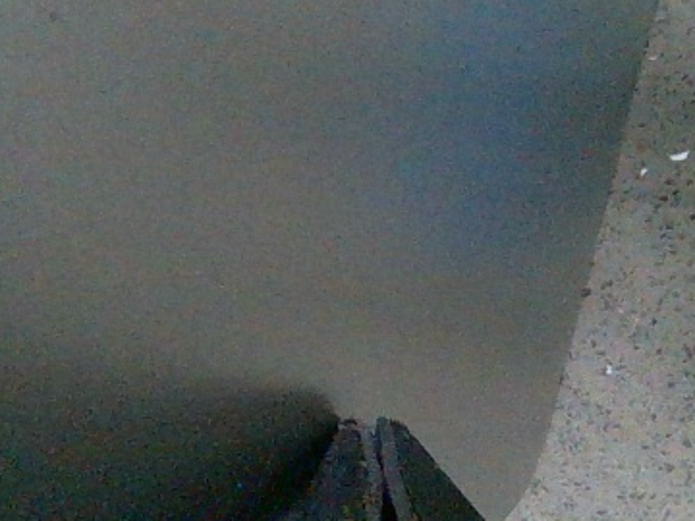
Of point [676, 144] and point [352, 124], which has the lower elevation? Point [676, 144]
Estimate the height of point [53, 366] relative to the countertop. 15.5 cm
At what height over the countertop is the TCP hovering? 12.8 cm
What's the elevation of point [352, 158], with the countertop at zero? 12.9 cm
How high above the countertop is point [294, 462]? 13.0 cm
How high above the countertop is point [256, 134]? 14.1 cm
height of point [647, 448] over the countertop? 0.0 cm
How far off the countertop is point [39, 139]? 15.6 cm
